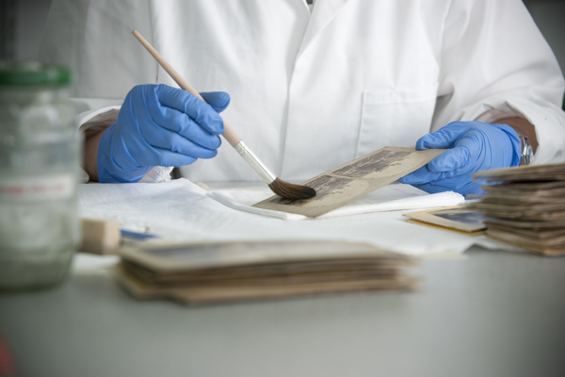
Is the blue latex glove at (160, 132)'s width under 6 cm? No
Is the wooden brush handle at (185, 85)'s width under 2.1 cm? Yes
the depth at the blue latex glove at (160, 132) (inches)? The blue latex glove at (160, 132) sits about 33.6 in away.
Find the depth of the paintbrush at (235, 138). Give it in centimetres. Its depth is about 82.5 cm.
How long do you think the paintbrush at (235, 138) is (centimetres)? I'd put the paintbrush at (235, 138) at 23.1 cm.
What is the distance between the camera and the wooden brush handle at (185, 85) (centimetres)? It's about 82.8 cm away.
